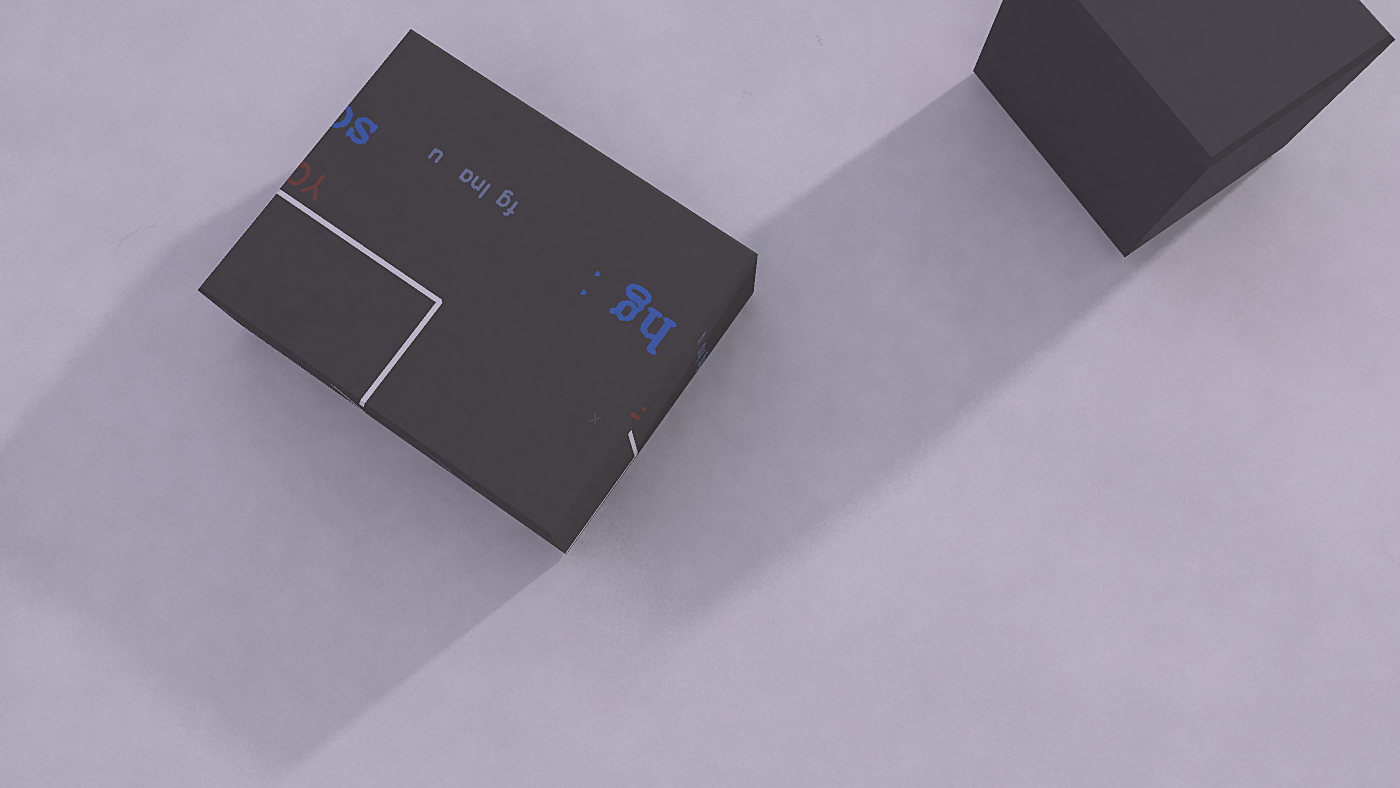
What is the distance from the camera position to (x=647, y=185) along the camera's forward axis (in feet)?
0.856

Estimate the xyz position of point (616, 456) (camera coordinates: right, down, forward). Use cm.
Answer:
(-1.6, 1.2, 25.3)

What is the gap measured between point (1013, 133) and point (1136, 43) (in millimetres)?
52

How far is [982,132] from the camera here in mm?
292

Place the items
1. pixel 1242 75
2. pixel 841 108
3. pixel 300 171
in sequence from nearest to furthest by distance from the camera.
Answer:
pixel 1242 75 < pixel 300 171 < pixel 841 108

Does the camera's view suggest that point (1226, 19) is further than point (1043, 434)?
No

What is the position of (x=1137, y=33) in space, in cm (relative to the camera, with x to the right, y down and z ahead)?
(8.2, -6.8, 24.1)

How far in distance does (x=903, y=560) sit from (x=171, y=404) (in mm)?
161

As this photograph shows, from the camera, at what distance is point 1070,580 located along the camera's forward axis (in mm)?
268

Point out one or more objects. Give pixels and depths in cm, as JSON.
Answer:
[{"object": "box", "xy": [486, 287], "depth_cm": 25.6}]

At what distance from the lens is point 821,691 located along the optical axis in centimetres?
26.3

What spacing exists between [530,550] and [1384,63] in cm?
22.3

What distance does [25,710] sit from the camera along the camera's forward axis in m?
0.263

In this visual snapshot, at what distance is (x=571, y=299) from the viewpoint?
255 millimetres

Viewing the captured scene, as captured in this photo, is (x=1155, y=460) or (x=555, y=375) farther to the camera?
(x=1155, y=460)

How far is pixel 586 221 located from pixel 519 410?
41 millimetres

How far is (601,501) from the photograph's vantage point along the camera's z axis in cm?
26.9

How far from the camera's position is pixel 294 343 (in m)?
0.253
